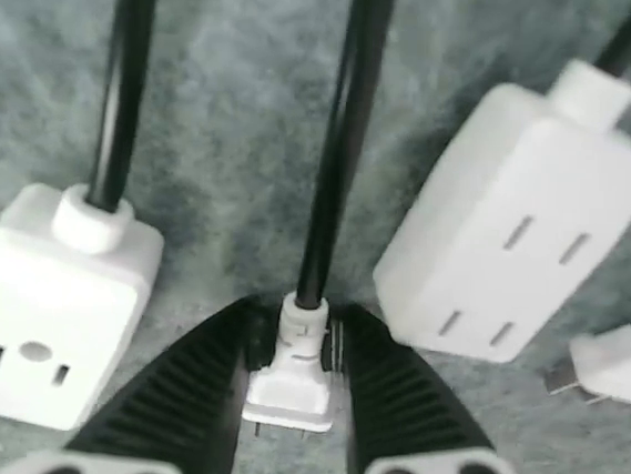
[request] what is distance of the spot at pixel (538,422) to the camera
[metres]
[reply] Close to 0.167m.
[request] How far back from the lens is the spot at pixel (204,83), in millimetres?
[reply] Close to 93mm.
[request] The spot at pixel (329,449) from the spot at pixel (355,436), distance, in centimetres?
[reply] I'd say 9.5cm.
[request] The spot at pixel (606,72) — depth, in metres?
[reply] 0.087m or so.
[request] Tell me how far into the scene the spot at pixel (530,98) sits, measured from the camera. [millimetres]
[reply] The camera is 84mm from the spot at pixel (530,98).
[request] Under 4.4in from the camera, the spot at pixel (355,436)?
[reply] yes
